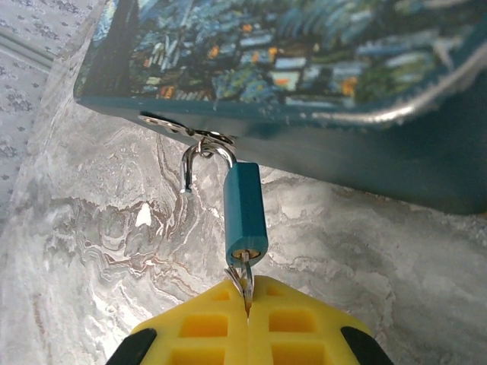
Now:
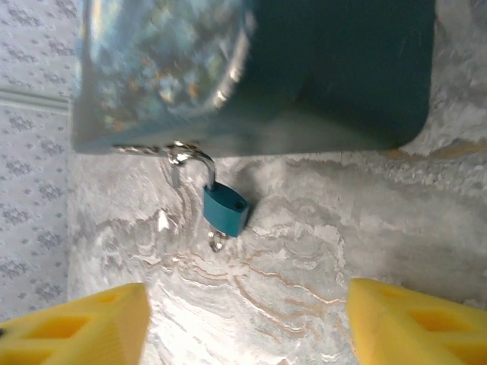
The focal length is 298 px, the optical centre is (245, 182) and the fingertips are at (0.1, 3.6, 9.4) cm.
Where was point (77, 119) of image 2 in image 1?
[90, 66]
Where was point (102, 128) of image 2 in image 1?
[136, 87]
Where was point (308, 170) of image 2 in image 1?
[361, 205]
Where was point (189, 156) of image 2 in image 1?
[223, 150]
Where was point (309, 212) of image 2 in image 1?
[352, 252]
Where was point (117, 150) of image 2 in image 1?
[142, 118]
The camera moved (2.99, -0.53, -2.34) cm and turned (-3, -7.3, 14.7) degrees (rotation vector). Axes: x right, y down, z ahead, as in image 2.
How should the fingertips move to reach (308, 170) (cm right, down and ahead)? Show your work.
Same point in image 1: (361, 205)
Lens distortion: small
Without the rotation = (361, 205) rotated by (3, 7.3, -14.7) degrees = (407, 153)
Shift in x = 407 − 308 = 99 px
Pixels from centre = 407 − 245 = 162 px
Depth = (focal length × move right − pixels from centre × move ahead) ÷ shift = (298 × 2.99 − 162 × (-2.34)) ÷ 99 = (891.02 − (-379.08)) ÷ 99 = 1270.1 ÷ 99 = 12.8 cm
Right of the camera = (x − centre x) × depth ÷ focal length = (308 − 245) × 12.8 ÷ 298 = 2.7 cm
Down from the camera = (y − centre y) × depth ÷ focal length = (170 − 182) × 12.8 ÷ 298 = -0.5 cm
From the fingertips = (right, down, depth) − fingertips = (2.7, -0.5, 12.8) − (0.1, 3.6, 9.4) = (2.6, -4.1, 3.4) cm
Between the fingers? no
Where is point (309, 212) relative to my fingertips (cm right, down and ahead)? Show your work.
Same point in image 1: (352, 252)
Lens distortion: small
Without the rotation = (352, 252) rotated by (3, 7.3, -14.7) degrees = (409, 204)
Shift in x = 409 − 309 = 100 px
Pixels from centre = 409 − 245 = 164 px
Depth = (focal length × move right − pixels from centre × move ahead) ÷ shift = (298 × 2.99 − 164 × (-2.34)) ÷ 100 = (891.02 − (-383.76)) ÷ 100 = 1274.78 ÷ 100 = 12.7 cm
Right of the camera = (x − centre x) × depth ÷ focal length = (309 − 245) × 12.7 ÷ 298 = 2.7 cm
Down from the camera = (y − centre y) × depth ÷ focal length = (212 − 182) × 12.7 ÷ 298 = 1.3 cm
From the fingertips = (right, down, depth) − fingertips = (2.7, 1.3, 12.7) − (0.1, 3.6, 9.4) = (2.6, -2.3, 3.3) cm
Between the fingers? no
